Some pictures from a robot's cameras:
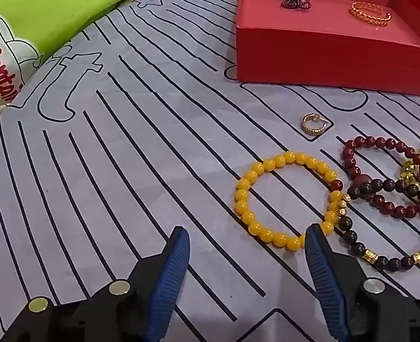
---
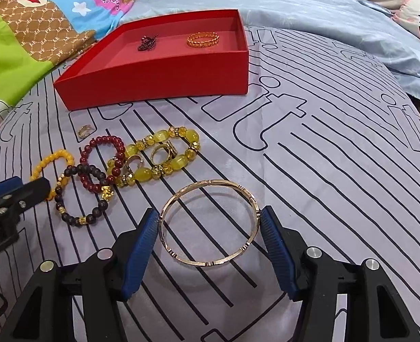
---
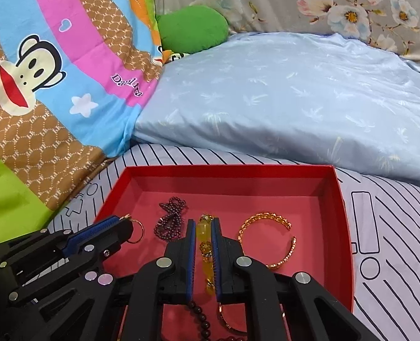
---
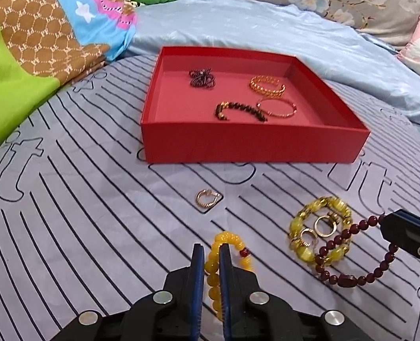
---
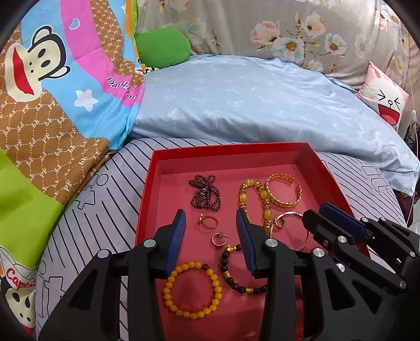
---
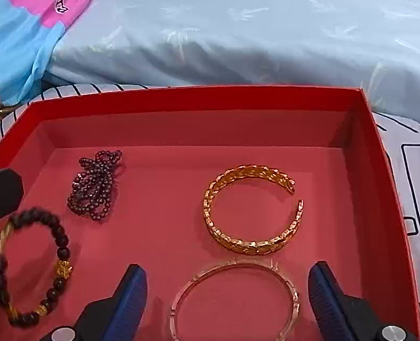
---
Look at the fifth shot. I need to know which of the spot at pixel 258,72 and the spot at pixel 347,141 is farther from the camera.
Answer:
the spot at pixel 258,72
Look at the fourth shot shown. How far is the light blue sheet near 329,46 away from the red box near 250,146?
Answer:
581 mm
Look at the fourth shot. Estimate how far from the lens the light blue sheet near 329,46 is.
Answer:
579 mm
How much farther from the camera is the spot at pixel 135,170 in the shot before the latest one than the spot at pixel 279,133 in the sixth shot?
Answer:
43 mm
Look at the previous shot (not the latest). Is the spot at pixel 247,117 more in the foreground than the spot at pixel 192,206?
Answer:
nope
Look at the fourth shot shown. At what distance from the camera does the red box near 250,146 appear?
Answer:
226 mm
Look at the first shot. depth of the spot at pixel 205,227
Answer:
155 mm
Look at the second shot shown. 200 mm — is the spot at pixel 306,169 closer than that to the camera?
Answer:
yep
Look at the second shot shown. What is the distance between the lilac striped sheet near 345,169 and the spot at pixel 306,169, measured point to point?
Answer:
36 mm
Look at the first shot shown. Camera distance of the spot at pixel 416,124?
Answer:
184 mm
